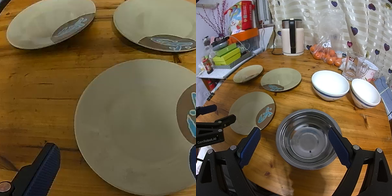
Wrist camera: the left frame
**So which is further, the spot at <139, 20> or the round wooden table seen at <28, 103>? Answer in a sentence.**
The spot at <139, 20> sits farther back.

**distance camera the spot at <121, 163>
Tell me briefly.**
Approximately 168 mm.

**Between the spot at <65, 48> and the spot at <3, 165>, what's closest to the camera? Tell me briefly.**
The spot at <3, 165>, I think.

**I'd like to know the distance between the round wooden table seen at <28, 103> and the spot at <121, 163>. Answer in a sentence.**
I get 130 mm.

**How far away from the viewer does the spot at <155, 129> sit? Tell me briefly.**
186 mm from the camera.

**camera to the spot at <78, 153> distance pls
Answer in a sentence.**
It's roughly 187 mm from the lens.

